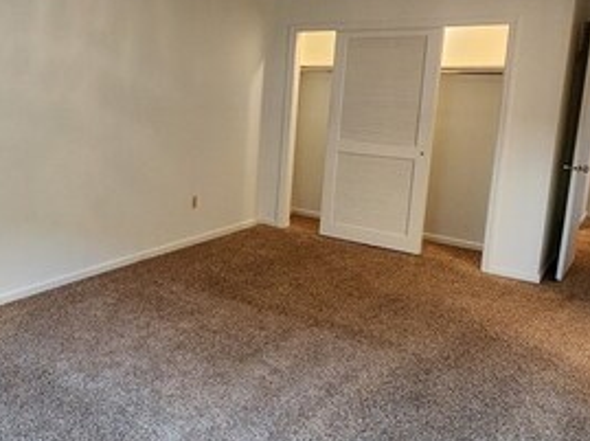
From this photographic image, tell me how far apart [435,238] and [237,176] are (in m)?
1.89

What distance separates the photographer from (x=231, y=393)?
9.37ft

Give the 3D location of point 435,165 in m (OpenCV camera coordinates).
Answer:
(1.18, -0.52, 5.96)

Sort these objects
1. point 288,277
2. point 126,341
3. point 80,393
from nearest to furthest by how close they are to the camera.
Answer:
point 80,393
point 126,341
point 288,277

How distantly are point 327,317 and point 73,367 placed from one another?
5.40ft

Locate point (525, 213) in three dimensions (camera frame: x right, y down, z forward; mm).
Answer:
(1596, -76, 5051)

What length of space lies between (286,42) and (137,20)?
74.1 inches

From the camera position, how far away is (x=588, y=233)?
7045mm

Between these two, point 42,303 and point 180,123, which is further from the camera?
point 180,123

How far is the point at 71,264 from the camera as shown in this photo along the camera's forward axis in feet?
12.9

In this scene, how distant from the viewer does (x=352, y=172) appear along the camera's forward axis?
568 centimetres

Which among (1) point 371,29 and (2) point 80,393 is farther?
(1) point 371,29

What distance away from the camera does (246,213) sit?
19.4ft

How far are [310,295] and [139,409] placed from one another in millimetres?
1857

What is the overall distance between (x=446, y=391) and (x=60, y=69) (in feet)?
9.10

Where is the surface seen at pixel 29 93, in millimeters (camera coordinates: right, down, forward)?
(-1603, -773, 3340)

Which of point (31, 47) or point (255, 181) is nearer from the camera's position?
point (31, 47)

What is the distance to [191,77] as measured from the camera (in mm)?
4728

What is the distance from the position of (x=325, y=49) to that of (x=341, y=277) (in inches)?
108

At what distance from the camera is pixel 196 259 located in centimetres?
477

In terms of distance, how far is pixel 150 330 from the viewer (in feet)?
11.1

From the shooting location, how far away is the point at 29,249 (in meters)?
3.57

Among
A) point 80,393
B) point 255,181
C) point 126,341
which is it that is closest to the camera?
point 80,393
